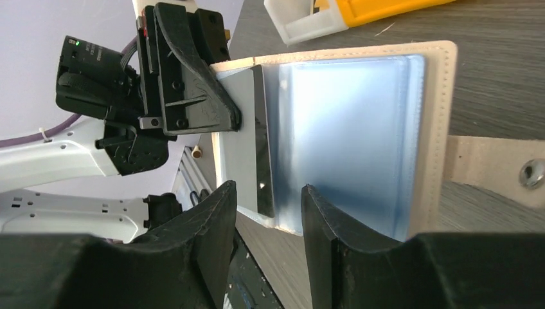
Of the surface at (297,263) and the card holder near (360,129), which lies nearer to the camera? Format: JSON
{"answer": "card holder near (360,129)"}
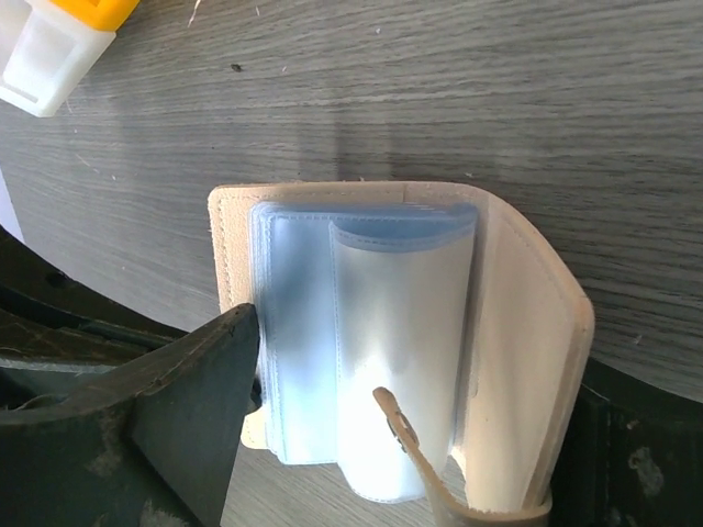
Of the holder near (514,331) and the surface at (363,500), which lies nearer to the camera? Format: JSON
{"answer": "holder near (514,331)"}
